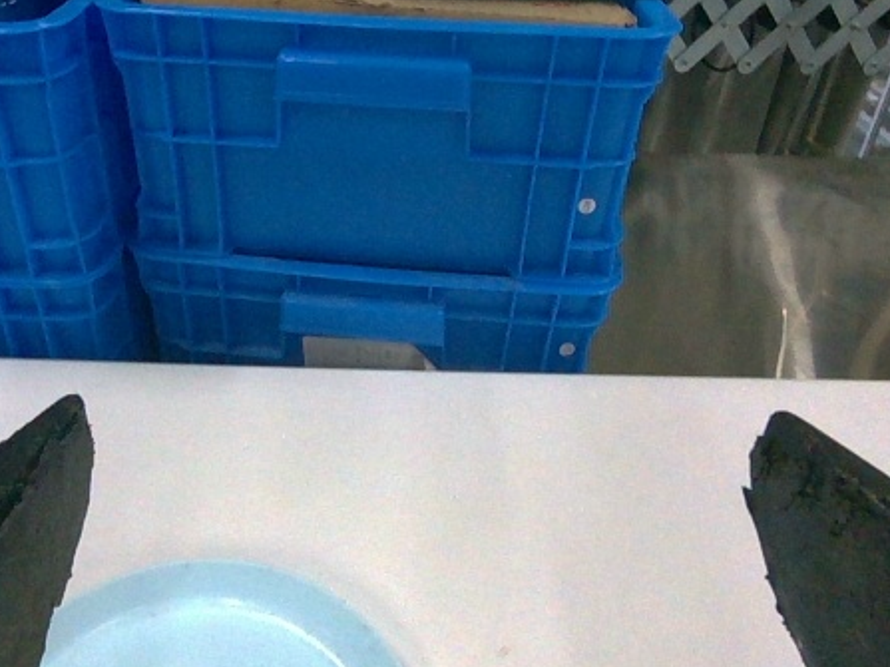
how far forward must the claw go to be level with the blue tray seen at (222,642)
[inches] 5.2 in
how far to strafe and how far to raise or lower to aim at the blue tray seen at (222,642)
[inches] 2.6 in left; 9.5 in down
